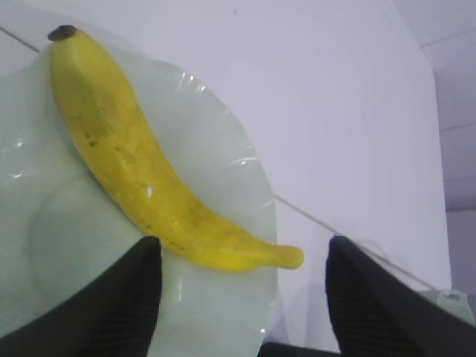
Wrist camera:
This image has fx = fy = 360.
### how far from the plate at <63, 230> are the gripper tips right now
0.138 metres

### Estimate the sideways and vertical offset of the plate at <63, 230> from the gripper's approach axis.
left by 0.104 metres, then down by 0.038 metres

